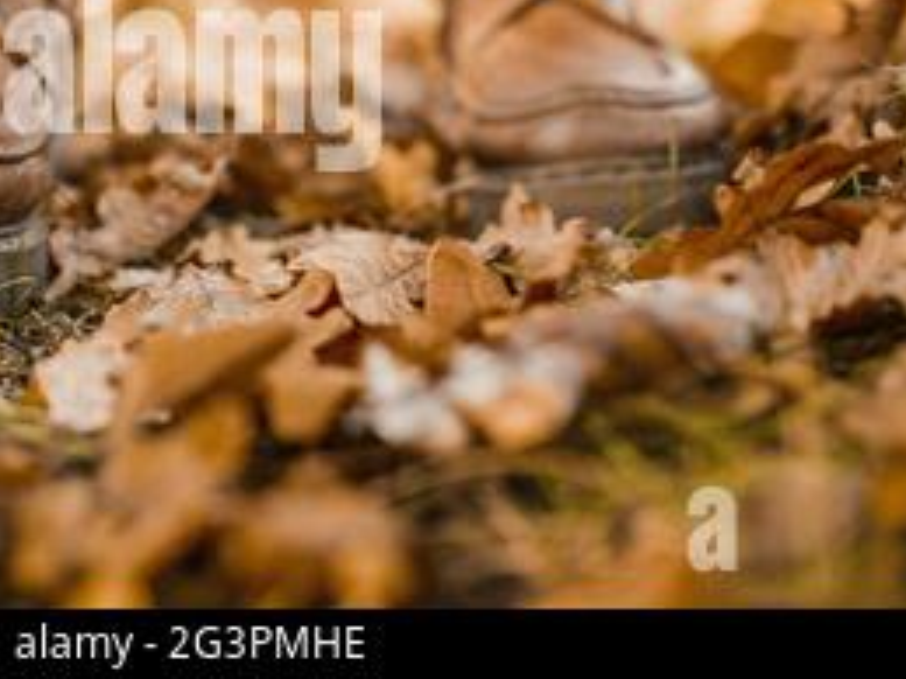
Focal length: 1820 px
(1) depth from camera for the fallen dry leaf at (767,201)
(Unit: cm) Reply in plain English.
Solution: From the viewpoint of this photo, the fallen dry leaf at (767,201) is 64.6 cm away.
